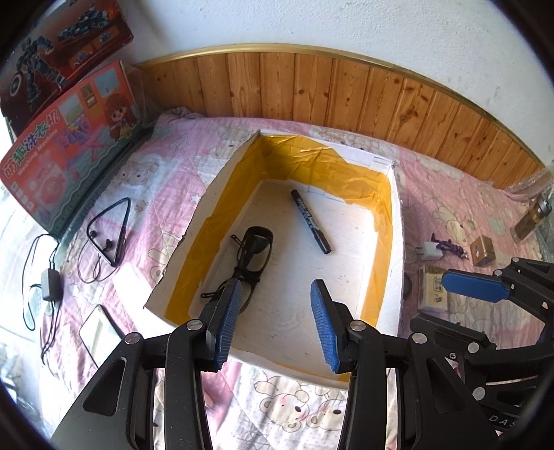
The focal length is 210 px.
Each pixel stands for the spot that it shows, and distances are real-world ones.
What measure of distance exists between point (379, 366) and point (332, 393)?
0.767 feet

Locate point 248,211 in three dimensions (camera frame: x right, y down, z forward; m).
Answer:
(-0.045, -0.031, 0.373)

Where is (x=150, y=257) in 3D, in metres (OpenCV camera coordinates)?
(-0.210, 0.048, 0.318)

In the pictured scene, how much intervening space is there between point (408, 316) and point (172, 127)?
0.726 meters

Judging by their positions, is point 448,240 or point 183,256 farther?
point 448,240

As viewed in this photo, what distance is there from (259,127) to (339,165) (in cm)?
28.9

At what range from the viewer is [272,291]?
29.4cm

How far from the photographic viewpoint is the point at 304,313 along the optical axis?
276 millimetres

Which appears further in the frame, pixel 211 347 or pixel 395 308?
pixel 395 308

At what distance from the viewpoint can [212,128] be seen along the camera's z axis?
51.6 centimetres

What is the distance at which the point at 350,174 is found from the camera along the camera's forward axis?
0.329m

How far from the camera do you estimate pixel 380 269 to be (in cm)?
24.0

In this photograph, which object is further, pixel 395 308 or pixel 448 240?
pixel 448 240

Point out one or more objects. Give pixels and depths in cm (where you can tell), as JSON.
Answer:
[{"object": "black marker", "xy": [310, 221], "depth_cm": 34.5}, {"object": "card pack", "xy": [432, 287], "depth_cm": 26.1}, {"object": "bottle", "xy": [531, 218]}, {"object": "white foam box", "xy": [398, 221], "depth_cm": 22.1}, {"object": "wood-panelled wall", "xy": [347, 93], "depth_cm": 44.1}, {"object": "cabled adapter", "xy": [50, 283]}]

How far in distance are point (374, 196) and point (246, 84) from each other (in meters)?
0.438

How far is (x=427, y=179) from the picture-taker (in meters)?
0.435

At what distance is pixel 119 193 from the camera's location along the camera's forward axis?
408 millimetres

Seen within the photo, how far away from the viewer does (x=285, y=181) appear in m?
0.393
